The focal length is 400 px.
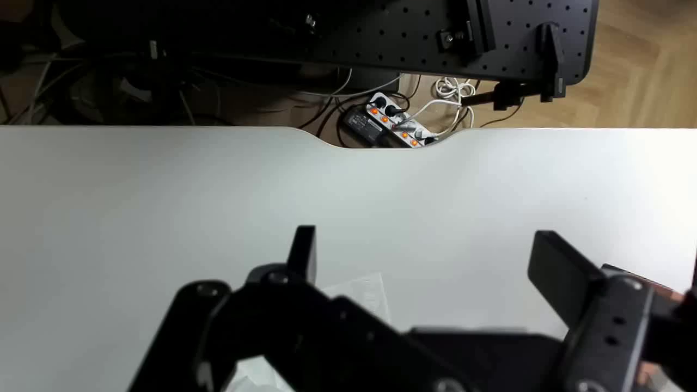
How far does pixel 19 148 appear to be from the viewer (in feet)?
1.58

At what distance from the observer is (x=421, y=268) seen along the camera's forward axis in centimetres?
62.5

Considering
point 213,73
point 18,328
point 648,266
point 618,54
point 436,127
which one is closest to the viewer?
point 18,328

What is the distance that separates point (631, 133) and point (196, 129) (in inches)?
27.42

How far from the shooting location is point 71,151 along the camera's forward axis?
1.624ft

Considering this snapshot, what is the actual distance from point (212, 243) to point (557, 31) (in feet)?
1.84

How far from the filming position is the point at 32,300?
0.51 meters

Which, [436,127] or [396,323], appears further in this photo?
[436,127]

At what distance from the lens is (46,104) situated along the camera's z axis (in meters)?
1.06

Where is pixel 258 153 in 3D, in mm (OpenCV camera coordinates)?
(-126, -61, 547)

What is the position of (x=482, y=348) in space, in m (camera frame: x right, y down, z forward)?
(0.030, 0.034, 0.091)

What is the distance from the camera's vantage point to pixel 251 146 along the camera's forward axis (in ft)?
1.78

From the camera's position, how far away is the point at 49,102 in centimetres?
105.7

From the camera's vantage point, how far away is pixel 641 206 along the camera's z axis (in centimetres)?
70.2

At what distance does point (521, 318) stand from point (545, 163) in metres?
0.26

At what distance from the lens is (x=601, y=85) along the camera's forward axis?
5.143 ft

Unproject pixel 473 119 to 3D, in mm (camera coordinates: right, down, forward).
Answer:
(443, -284, 1443)

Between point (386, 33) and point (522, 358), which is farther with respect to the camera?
point (386, 33)

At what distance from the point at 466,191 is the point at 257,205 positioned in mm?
319

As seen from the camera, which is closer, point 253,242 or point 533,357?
point 533,357

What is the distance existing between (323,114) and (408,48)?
80.3 cm

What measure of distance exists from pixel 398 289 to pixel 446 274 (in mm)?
83

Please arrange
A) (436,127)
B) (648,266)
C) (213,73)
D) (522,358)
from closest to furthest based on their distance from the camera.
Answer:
(522,358) < (648,266) < (213,73) < (436,127)
